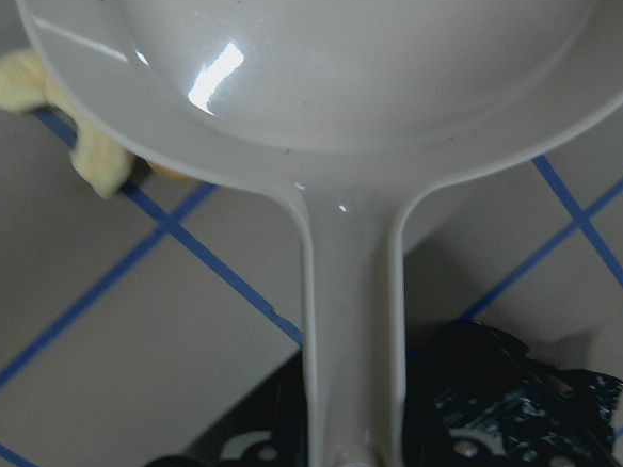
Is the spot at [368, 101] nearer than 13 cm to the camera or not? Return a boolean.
false
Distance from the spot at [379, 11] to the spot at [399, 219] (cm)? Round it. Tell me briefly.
Roughly 9 cm in a straight line.
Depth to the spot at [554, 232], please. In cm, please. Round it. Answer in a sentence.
The spot at [554, 232] sits about 41 cm away.
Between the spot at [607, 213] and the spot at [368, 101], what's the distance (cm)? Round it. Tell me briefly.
roughly 32 cm
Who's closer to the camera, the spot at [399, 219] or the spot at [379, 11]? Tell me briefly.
Closer: the spot at [399, 219]
